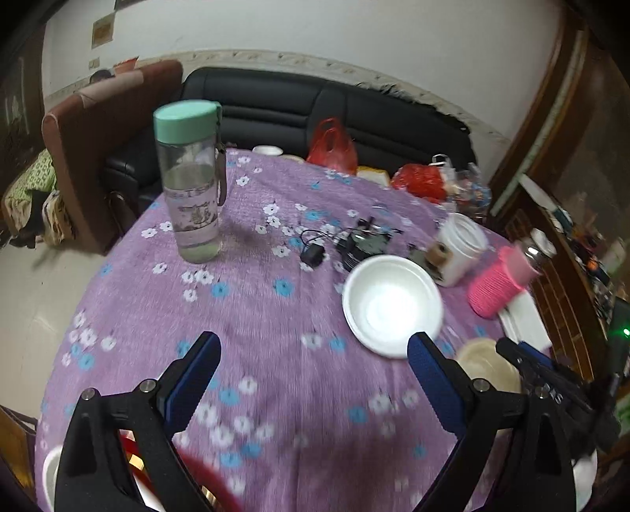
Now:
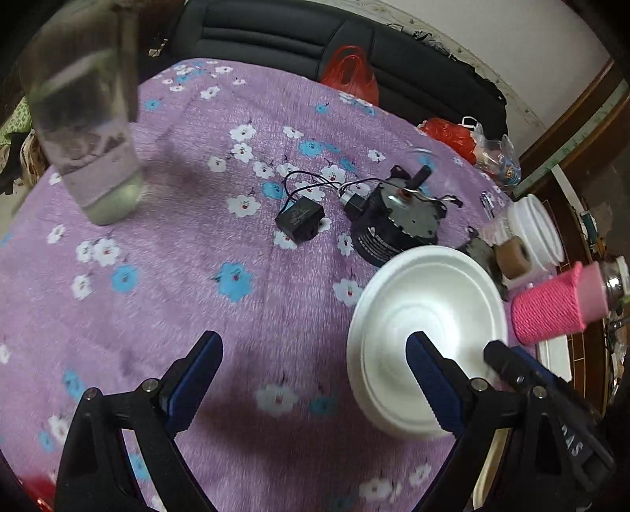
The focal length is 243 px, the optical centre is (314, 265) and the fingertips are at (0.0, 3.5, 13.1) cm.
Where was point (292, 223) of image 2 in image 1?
[309, 257]
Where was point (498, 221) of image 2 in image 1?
[435, 236]
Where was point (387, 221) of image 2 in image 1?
[357, 249]
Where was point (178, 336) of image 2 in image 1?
[256, 315]
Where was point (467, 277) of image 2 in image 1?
[406, 269]
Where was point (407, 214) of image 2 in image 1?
[367, 243]
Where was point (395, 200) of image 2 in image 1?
[360, 237]
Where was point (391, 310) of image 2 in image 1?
[366, 294]
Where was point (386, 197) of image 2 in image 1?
[354, 237]
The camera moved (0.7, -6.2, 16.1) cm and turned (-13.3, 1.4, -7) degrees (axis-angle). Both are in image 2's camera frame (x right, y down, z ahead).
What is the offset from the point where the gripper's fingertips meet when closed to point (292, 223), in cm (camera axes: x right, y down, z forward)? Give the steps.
In image 1: (309, 257)
Lens distortion: small
Without the rotation = (309, 257) rotated by (13.3, -1.4, 7) degrees = (307, 198)
Shift in y = 198 − 223 = -25 px
Pixels from centre = 198 − 265 = -67 px
Depth = (focal length × move down − pixels from centre × move ahead) ÷ shift = (243 × (-6.2) − (-67) × 16.1) ÷ (-25) = (-1506.6 − (-1078.7)) ÷ (-25) = -427.9 ÷ (-25) = 17.1 cm
Right of the camera = (x − centre x) × depth ÷ focal length = (292 − 314) × 17.1 ÷ 243 = -1.5 cm
Down from the camera = (y − centre y) × depth ÷ focal length = (223 − 265) × 17.1 ÷ 243 = -3.0 cm
From the fingertips = (right, down, depth) − fingertips = (-1.5, -3.0, 17.1) − (0.0, 3.5, 13.1) = (-1.5, -6.5, 4.0) cm
Between the fingers? no
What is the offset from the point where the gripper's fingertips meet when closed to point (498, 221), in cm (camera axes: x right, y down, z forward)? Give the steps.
In image 1: (435, 236)
Lens distortion: too large to triangulate
Estimated depth ≈ 21.1 cm
Right of the camera ≈ 20.6 cm
Down from the camera ≈ -5.0 cm
From the fingertips = (right, down, depth) − fingertips = (20.6, -5.0, 21.1) − (0.0, 3.5, 13.1) = (20.6, -8.5, 8.0) cm
Between the fingers? no
